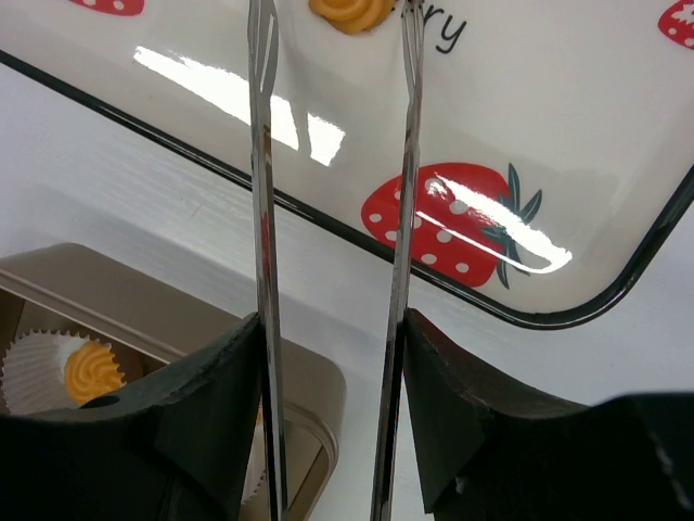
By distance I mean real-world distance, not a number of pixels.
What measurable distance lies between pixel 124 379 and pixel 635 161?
0.264m

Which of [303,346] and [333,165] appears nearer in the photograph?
[333,165]

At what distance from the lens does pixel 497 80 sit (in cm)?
19.3

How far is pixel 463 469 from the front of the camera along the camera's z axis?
6.5 centimetres

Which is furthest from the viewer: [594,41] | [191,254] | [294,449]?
[294,449]

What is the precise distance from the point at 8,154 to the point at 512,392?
25.9 centimetres

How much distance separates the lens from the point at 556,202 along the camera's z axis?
203mm

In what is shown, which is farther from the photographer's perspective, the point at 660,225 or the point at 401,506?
the point at 401,506

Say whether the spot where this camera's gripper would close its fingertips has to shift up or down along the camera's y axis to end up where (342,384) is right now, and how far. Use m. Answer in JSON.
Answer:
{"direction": "down", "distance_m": 0.046}

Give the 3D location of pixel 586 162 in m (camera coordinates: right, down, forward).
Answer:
(0.110, -0.047, 0.198)

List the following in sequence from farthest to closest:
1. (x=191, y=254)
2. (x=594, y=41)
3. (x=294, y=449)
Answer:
(x=294, y=449) > (x=191, y=254) > (x=594, y=41)

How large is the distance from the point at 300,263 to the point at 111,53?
0.134 metres

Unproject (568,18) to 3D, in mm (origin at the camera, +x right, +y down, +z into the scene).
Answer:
(96, -107, 185)

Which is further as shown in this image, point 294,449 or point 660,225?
point 294,449

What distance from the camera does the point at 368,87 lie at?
0.647 ft

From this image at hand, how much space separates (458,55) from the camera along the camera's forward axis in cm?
19.2

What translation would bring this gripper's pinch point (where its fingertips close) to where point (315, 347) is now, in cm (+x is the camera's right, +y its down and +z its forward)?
(-1.3, 2.6, 8.2)

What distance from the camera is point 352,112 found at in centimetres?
20.0

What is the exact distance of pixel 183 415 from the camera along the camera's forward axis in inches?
2.77

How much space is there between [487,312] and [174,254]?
0.531 feet

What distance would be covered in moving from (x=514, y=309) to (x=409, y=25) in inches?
5.53

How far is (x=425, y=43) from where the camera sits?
0.629ft

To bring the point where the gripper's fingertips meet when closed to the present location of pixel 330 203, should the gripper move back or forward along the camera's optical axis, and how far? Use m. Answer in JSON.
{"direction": "forward", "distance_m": 0.061}

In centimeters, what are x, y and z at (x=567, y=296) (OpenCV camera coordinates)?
(10.8, 1.6, 21.0)

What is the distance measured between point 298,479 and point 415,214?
6.57 inches

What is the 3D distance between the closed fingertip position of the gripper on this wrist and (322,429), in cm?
5.9

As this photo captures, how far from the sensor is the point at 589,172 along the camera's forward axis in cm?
19.8
